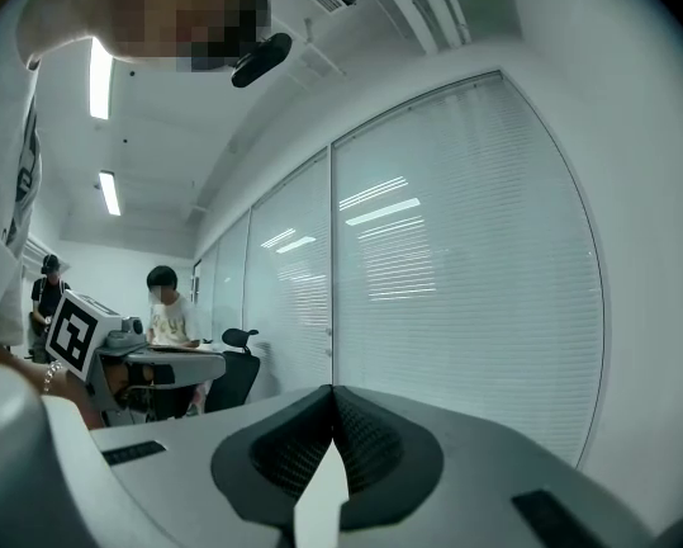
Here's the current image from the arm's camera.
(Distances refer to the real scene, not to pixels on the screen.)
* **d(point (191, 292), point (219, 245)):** 1.901 meters.
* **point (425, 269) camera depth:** 0.746 meters.
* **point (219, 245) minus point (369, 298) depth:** 1.650 meters.
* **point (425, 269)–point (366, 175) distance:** 0.623 meters.
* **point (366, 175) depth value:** 1.019 meters.
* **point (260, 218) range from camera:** 1.768 meters.
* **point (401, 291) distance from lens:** 0.795 meters.
